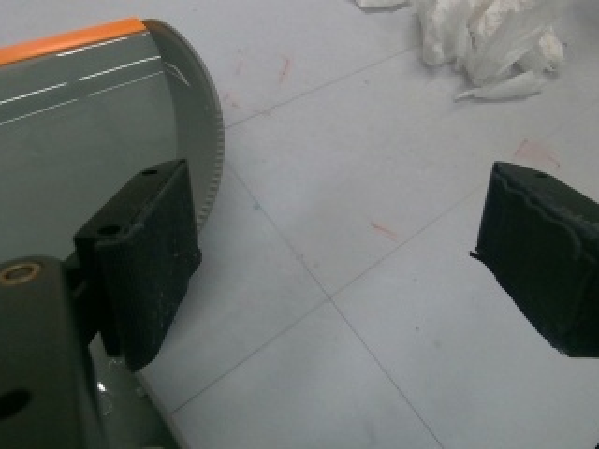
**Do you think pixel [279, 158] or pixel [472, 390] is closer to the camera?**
pixel [472, 390]

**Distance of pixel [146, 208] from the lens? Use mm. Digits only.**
82

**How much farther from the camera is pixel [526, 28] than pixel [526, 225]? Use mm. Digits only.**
122

